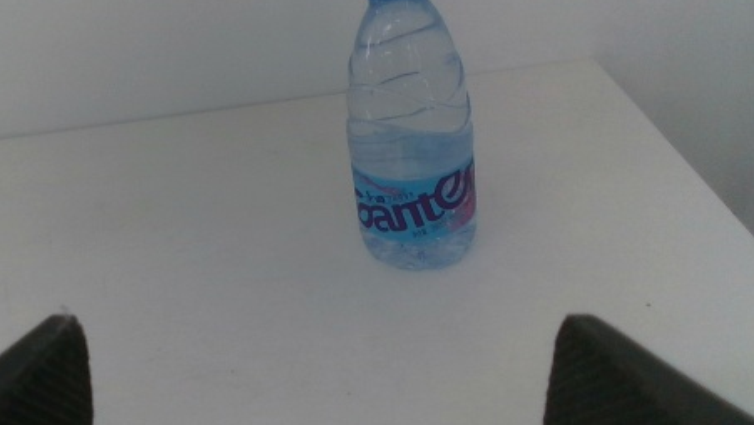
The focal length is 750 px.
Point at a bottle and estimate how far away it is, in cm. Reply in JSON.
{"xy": [407, 96], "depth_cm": 36.6}
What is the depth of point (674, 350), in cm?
33.6
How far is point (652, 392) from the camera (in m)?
0.090
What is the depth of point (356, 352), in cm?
36.4
